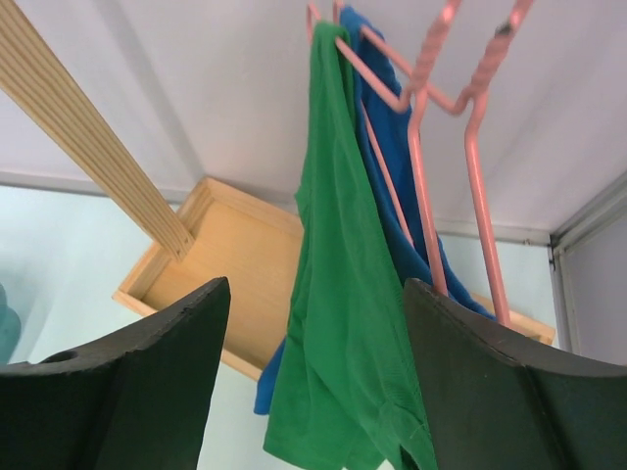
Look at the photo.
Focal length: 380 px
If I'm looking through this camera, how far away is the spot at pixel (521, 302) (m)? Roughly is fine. Around 0.59 m.
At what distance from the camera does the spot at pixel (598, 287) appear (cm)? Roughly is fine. The spot at pixel (598, 287) sits about 55 cm away.
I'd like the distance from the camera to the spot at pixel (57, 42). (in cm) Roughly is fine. Roughly 43 cm from the viewpoint.
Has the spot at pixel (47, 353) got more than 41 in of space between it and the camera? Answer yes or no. no
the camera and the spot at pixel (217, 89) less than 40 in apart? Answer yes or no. yes
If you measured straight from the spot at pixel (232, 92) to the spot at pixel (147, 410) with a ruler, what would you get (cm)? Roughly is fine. I get 44 cm.
